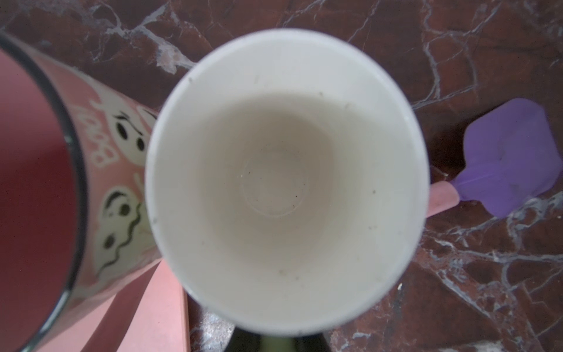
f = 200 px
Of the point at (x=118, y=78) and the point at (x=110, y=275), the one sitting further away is the point at (x=118, y=78).
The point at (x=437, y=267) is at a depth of 0.160 meters.
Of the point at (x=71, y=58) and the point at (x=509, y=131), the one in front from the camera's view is the point at (x=509, y=131).
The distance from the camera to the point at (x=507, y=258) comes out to 0.159 meters.
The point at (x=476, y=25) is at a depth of 0.157 meters.
